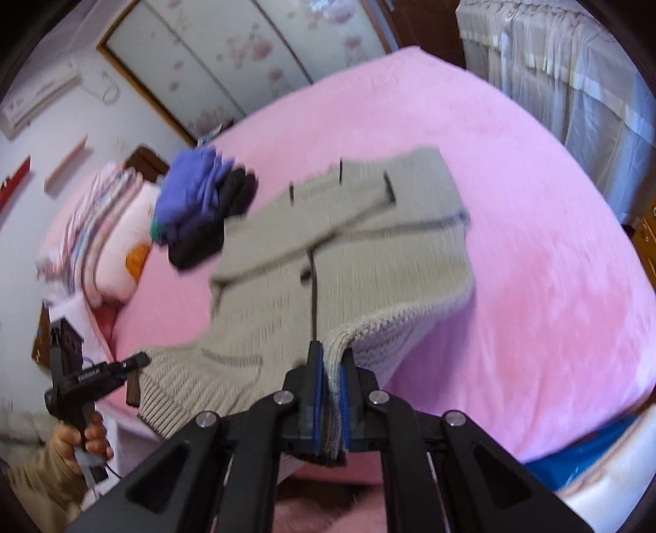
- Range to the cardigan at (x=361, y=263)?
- 0.392 metres.
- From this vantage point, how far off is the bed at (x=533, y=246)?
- 0.269 metres.
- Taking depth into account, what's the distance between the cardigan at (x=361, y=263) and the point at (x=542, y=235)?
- 0.295 metres.
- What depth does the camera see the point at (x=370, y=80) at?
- 0.814 metres.
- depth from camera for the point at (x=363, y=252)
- 0.401 metres.
